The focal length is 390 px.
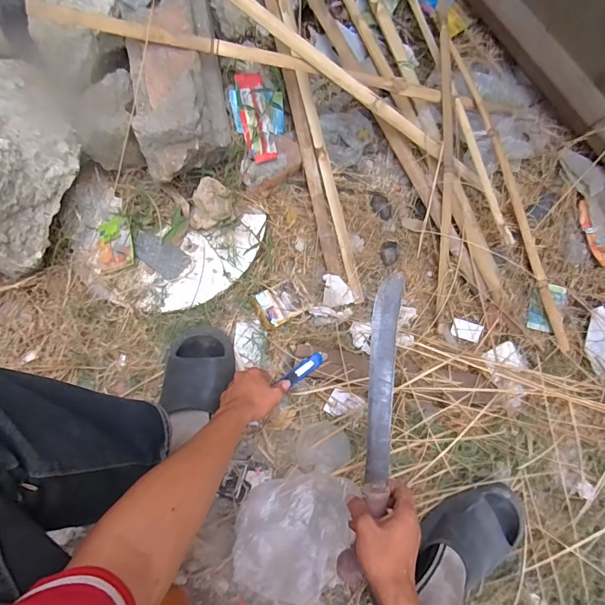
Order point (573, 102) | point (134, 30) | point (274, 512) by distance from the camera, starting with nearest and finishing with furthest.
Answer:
point (274, 512) → point (134, 30) → point (573, 102)

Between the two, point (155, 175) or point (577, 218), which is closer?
point (155, 175)

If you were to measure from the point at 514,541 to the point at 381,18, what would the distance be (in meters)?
1.022

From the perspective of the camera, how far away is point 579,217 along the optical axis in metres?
0.781

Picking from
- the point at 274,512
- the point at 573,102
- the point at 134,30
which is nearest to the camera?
the point at 274,512

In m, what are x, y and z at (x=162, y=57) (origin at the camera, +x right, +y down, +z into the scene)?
(-0.236, -0.413, 0.661)

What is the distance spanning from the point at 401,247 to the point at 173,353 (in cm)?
47.1

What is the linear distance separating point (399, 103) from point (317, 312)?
18.27 inches

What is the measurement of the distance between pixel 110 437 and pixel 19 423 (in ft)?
0.475

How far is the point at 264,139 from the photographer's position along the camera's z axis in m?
0.765

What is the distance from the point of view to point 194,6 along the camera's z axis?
698 millimetres

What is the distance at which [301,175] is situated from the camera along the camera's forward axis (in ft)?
2.575

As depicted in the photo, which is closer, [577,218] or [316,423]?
[316,423]

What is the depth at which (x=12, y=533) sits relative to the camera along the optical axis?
28.1 cm

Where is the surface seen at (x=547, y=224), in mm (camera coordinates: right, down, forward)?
(473, -151, 759)

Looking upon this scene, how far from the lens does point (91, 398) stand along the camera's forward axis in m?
0.441

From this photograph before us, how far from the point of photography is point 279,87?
2.581 feet

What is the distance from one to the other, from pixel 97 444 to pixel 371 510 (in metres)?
0.348

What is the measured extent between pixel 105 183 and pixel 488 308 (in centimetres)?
76.6

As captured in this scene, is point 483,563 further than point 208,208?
No

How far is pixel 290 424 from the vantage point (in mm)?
698

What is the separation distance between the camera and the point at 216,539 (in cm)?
66.6

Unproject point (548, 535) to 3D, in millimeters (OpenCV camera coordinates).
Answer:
(401, 381, 641)
